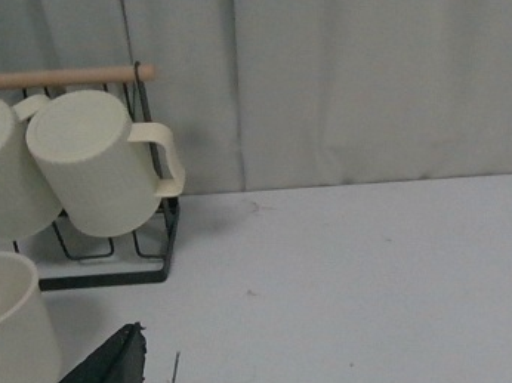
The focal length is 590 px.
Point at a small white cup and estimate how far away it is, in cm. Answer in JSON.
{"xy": [83, 139], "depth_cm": 43.0}
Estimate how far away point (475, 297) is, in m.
0.506
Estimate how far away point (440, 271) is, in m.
0.537
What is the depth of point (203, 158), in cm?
62.4
